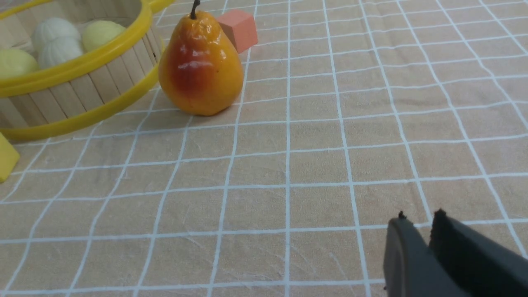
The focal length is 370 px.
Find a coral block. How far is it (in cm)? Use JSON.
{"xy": [239, 29], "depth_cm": 43.3}
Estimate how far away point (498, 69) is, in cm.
35.5
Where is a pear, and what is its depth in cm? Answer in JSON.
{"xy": [201, 66], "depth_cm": 32.1}
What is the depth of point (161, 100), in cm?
39.7
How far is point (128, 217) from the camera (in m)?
0.28
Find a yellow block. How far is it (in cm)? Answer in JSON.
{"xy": [6, 159], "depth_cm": 33.9}
